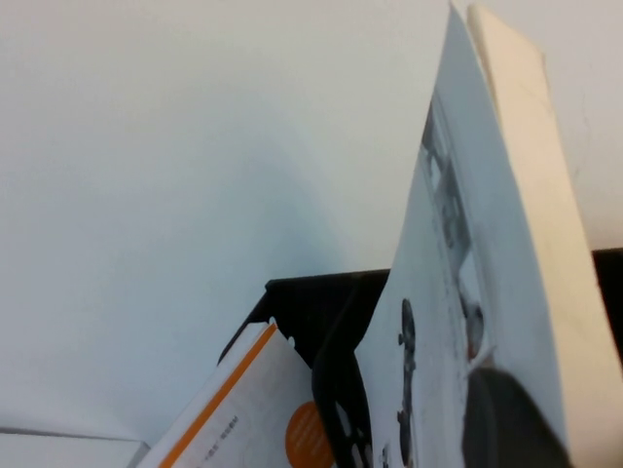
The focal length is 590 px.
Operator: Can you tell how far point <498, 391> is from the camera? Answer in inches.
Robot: 3.9
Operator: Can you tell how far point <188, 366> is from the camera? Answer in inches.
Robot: 21.9
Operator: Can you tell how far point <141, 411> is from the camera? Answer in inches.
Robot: 25.5
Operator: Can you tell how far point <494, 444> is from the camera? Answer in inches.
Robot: 3.3
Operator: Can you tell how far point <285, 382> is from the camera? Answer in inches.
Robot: 16.1
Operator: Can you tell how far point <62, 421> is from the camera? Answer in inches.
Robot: 28.9
